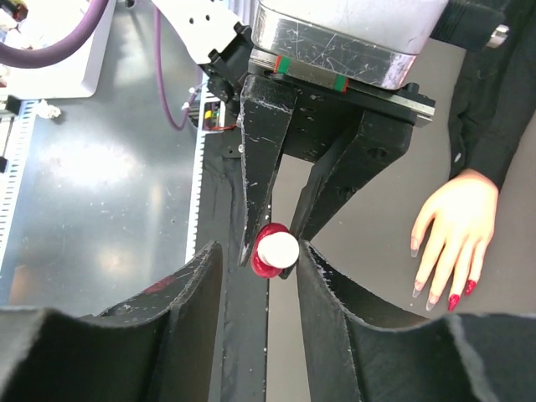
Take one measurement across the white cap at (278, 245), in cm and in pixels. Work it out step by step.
Physical span: about 1.5 cm
Endpoints: (278, 232), (278, 268)
Apparent span = 268 - 232 = 36 px
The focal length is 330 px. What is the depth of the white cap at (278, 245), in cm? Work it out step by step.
Distance = focal length * physical span / apparent span = 330 * 1.5 / 36 = 13.8 cm
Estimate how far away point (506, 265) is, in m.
0.419
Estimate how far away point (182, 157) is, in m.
0.543
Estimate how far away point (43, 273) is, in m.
0.537
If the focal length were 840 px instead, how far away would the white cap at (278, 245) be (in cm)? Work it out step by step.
Distance = focal length * physical span / apparent span = 840 * 1.5 / 36 = 35.0 cm
